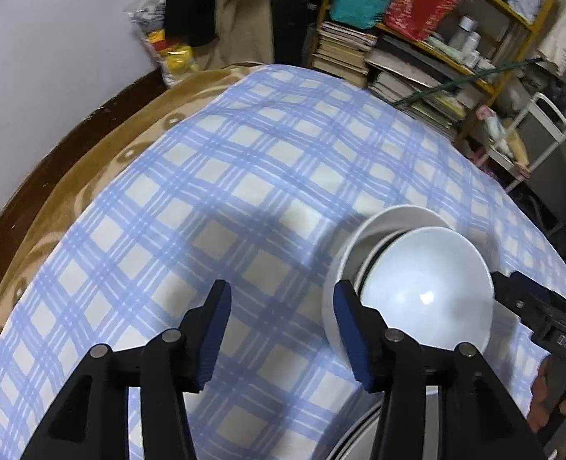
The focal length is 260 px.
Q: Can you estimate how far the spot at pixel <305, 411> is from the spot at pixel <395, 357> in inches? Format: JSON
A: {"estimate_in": 5.5}
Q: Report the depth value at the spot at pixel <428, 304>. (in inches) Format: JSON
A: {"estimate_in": 6.3}
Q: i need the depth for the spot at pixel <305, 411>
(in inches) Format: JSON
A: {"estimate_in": 6.3}
